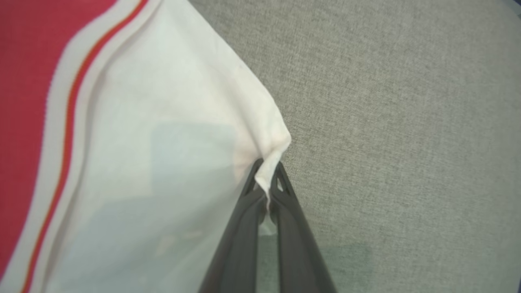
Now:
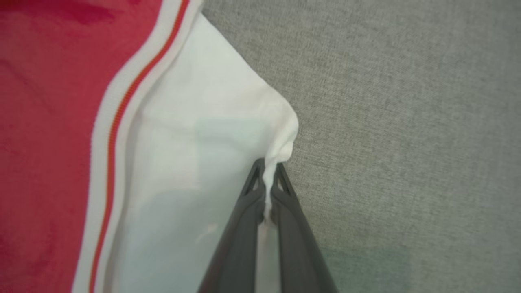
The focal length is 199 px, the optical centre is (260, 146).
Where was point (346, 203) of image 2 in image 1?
[322, 204]
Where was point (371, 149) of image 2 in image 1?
[344, 155]
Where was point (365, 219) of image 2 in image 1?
[338, 218]
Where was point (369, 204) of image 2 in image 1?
[341, 204]
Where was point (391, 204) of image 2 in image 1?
[360, 205]
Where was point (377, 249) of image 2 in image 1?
[348, 245]
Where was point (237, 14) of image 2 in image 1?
out of view
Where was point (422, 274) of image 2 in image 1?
[385, 267]
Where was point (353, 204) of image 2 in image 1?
[327, 204]
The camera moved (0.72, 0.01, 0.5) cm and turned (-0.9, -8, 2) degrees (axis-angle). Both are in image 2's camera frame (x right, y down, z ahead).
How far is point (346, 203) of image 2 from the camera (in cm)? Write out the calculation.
Match in image 1: (322, 204)
Lens distortion: small
Without the rotation = (322, 204) rotated by (0.9, 8, -2) degrees = (356, 201)
Shift in x = 356 - 346 = 10 px
Pixels from centre = 356 - 260 = 96 px
Depth = (focal length * move right - pixels from centre * move ahead) / shift = (199 * 0.72 - 96 * 0.5) / 10 = (143.28 - 48) / 10 = 95.28 / 10 = 9.5 cm
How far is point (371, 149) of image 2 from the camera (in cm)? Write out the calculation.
Match in image 1: (344, 155)
Lens distortion: small
Without the rotation = (344, 155) rotated by (0.9, 8, -2) degrees = (379, 149)
Shift in x = 379 - 371 = 8 px, too small to triangulate
Depth ≈ 10.1 cm
